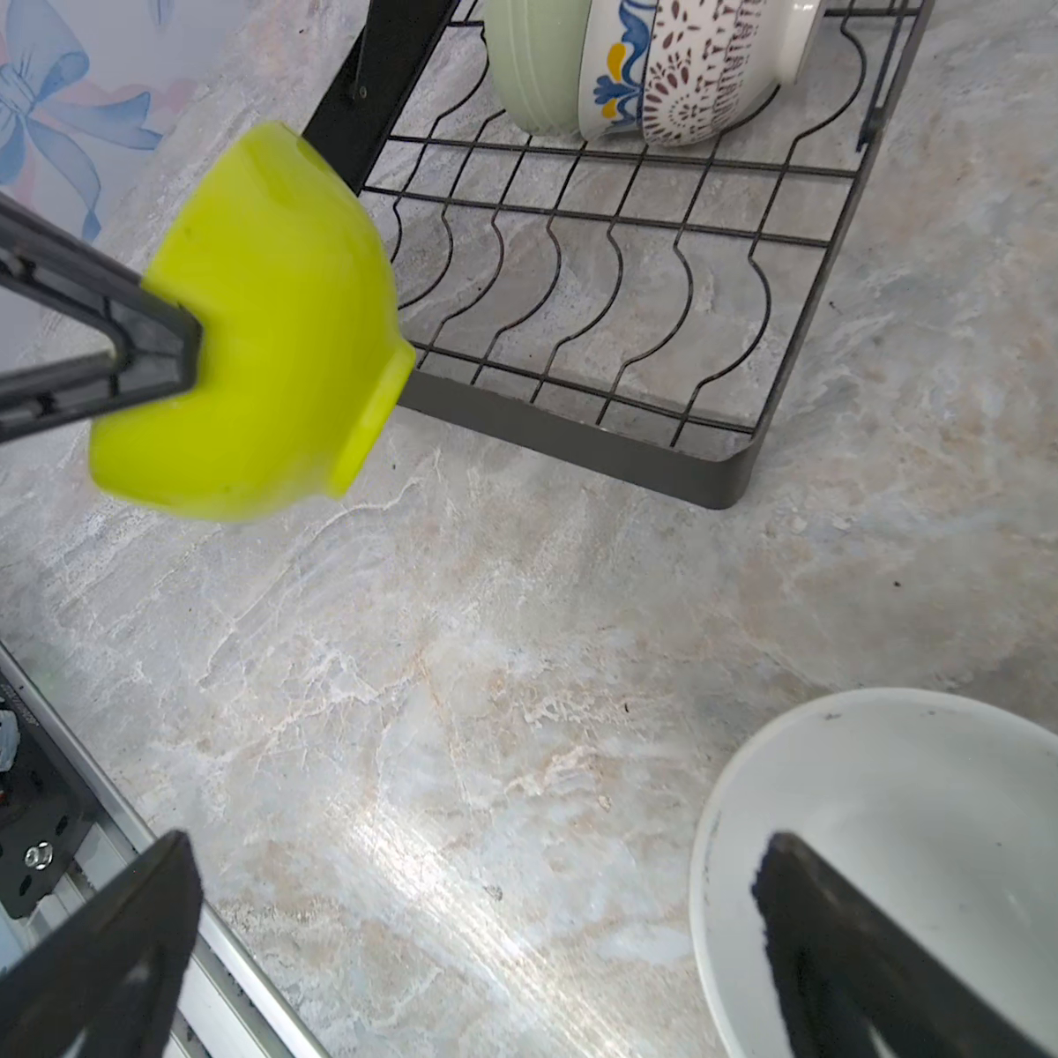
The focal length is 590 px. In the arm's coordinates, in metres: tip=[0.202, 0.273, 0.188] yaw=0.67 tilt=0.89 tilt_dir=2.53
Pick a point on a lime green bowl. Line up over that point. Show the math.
Lime green bowl: at (260, 341)
Where the gripper would land: (629, 814)
Gap right in the image ~ -0.055 m
Gap up in the image ~ 0.104 m
Image right, in the arm's axes = (cos(yaw), sin(yaw)) = (cos(0.67), sin(0.67)) = (0.784, 0.621)
Image up, in the arm's axes = (-sin(yaw), cos(yaw)) = (-0.621, 0.784)
Move = gap right * image right + gap up * image up = -0.055 * (0.784, 0.621) + 0.104 * (-0.621, 0.784) = (-0.108, 0.047) m
Goal = tip + move = (0.202, 0.273) + (-0.108, 0.047) = (0.094, 0.320) m
Distance to move = sqrt((-0.108)**2 + 0.047**2) = 0.118 m
Lined up to begin with (within 0.02 m)? 0.118 >= 0.02, so no
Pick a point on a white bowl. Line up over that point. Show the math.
White bowl: at (1002, 872)
Where the gripper would land: (629, 814)
Gap right in the image ~ 0.127 m
Gap up in the image ~ -0.015 m
Image right, in the arm's axes = (cos(yaw), sin(yaw)) = (cos(0.67), sin(0.67)) = (0.784, 0.621)
Image up, in the arm's axes = (-sin(yaw), cos(yaw)) = (-0.621, 0.784)
Move = gap right * image right + gap up * image up = 0.127 * (0.784, 0.621) + (-0.015) * (-0.621, 0.784) = (0.109, 0.067) m
Goal = tip + move = (0.202, 0.273) + (0.109, 0.067) = (0.311, 0.340) m
Distance to move = sqrt(0.109**2 + 0.067**2) = 0.128 m
Lined up to begin with (within 0.02 m)? 0.128 >= 0.02, so no
